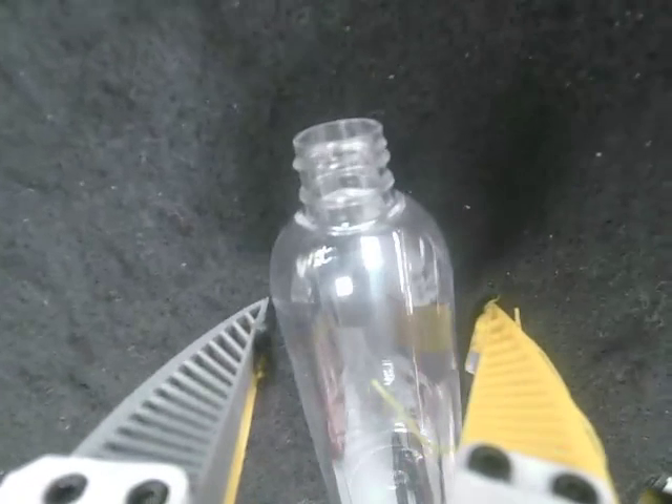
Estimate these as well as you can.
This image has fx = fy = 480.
Query: Estimate the distance between the camera and pixel <237, 292>. Answer in centimetres.
Result: About 13.6 centimetres.
Query: As seen in the photo, which lies farther from the camera: pixel <410, 137> or pixel <657, 368>?
Result: Pixel <657, 368> is further away.
Query: Does pixel <566, 40> or pixel <175, 288> sit farther from the camera?
Result: Pixel <175, 288> sits farther back.
Query: Which has the larger depth value, pixel <18, 146> or pixel <282, 368>?
Result: It's pixel <282, 368>.
Query: Measure the straight-line distance from pixel <282, 368> to pixel <566, 40>. Answer in centimetres.
Result: ~11.5 centimetres
